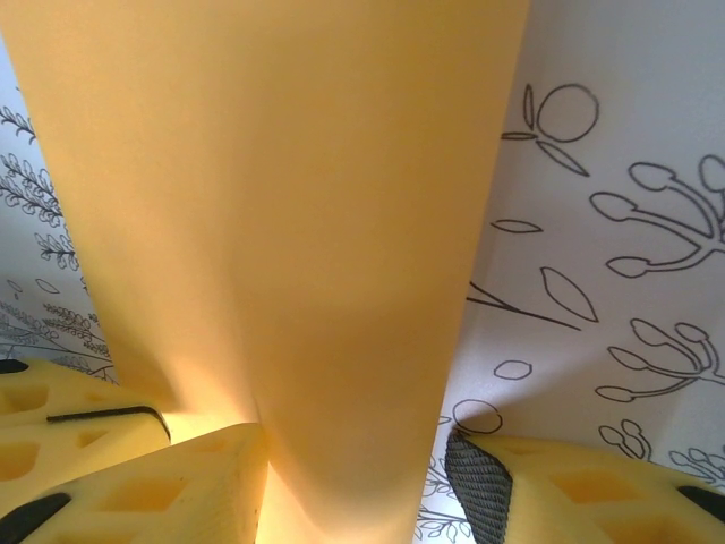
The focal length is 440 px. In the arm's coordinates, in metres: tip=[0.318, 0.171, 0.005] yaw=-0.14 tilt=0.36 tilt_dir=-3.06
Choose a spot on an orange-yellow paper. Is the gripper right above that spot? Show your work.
Orange-yellow paper: pixel (270, 167)
Spot straight below the gripper: (371, 440)
Error right in the picture ≈ -0.015 m
Error up in the picture ≈ 0.057 m
Picture right, in the arm's axes = (cos(yaw), sin(yaw)) = (cos(-0.14), sin(-0.14)) = (0.990, -0.140)
Picture up, in the arm's axes = (-sin(yaw), cos(yaw)) = (0.140, 0.990)
Move = error right × picture right + error up × picture up = -0.015 × (0.990, -0.140) + 0.057 × (0.140, 0.990) = (-0.007, 0.059) m
Goal = tip + move = (0.318, 0.171) + (-0.007, 0.059) = (0.311, 0.230) m
Distance to move = √((-0.007)² + 0.059²) = 0.059 m
Lined up (within 0.02 m)? 0.059 ≥ 0.02, so no
